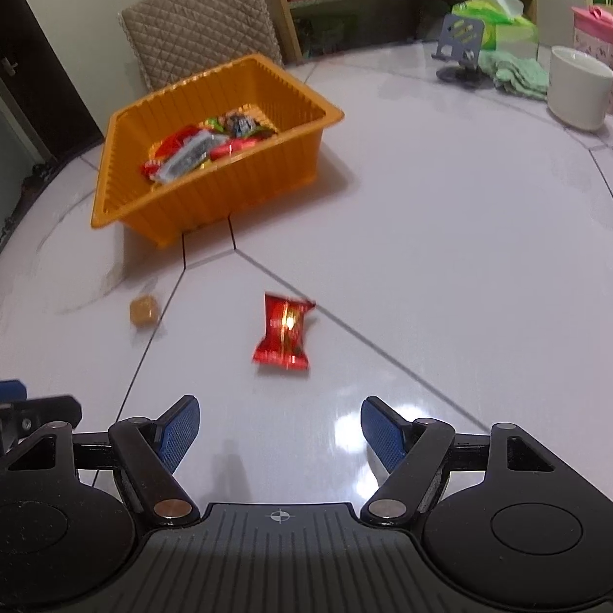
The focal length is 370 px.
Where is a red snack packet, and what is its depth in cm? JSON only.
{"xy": [281, 344], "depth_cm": 21.8}
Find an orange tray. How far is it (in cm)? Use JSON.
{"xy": [249, 83], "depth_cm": 42.0}
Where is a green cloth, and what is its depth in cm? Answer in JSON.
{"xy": [523, 77], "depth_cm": 31.9}
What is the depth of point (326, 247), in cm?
27.1
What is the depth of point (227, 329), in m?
0.25
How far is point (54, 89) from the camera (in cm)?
207.8
